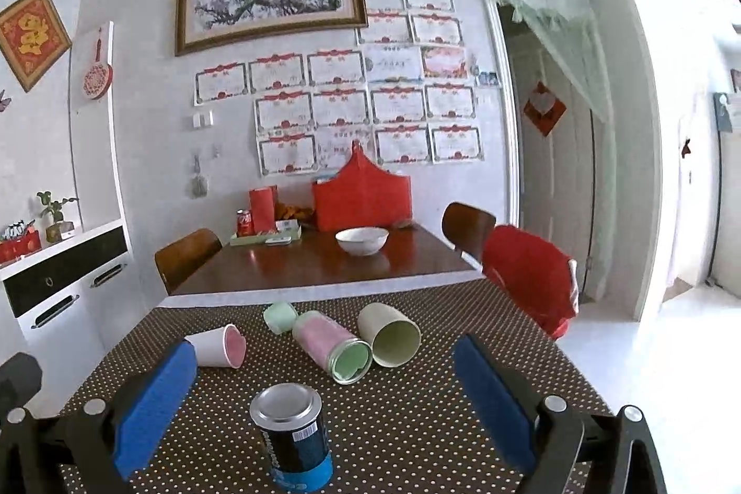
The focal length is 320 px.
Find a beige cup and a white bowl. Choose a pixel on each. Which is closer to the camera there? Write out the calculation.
Beige cup: pixel (394, 338), depth ~ 47.9 cm
White bowl: pixel (356, 243), depth ~ 97.1 cm
Compare the depths: 47.9 < 97.1
Closer: beige cup
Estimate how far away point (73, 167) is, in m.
1.455
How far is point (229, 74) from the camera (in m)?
1.374
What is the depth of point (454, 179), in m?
1.503
